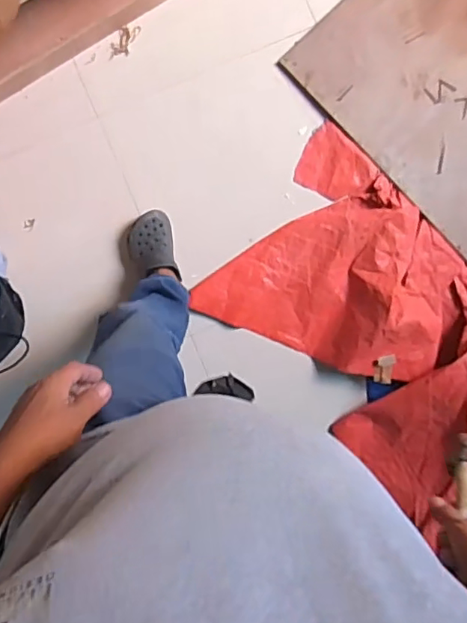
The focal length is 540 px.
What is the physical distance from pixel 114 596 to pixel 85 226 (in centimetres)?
118.1

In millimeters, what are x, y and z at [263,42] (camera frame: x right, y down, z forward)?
(74, -675, 1288)

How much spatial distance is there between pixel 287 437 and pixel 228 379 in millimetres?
215

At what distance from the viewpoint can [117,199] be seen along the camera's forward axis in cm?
130.6

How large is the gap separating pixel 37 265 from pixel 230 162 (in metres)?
0.56

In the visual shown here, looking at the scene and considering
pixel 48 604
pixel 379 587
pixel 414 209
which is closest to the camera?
pixel 48 604

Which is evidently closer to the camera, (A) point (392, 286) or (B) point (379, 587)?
(B) point (379, 587)

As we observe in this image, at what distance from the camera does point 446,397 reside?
4.441 ft

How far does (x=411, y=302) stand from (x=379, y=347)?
13.2 centimetres

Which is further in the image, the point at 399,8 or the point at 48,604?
the point at 399,8

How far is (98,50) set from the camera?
48.08 inches

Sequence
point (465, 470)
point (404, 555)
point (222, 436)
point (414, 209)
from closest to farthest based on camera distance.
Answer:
point (404, 555)
point (222, 436)
point (465, 470)
point (414, 209)

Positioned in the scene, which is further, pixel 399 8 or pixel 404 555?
pixel 399 8

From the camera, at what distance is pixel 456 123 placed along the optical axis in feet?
4.43

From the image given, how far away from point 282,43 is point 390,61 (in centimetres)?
26.3

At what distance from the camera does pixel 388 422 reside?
1412 mm

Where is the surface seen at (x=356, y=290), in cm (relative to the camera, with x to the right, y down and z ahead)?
(28.8, -6.3, 136.8)

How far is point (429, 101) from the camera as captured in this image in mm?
1332

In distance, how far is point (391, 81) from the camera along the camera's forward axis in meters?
1.31

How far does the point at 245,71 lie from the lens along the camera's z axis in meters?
1.30

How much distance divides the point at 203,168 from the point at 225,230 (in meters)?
0.17

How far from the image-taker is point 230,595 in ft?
0.81

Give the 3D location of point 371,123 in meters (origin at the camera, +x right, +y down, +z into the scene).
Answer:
(0.332, -0.468, 1.329)
